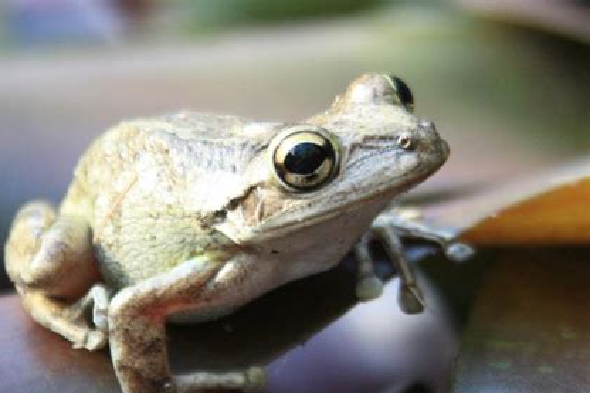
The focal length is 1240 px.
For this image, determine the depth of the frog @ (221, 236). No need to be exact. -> Depth: 14 centimetres.
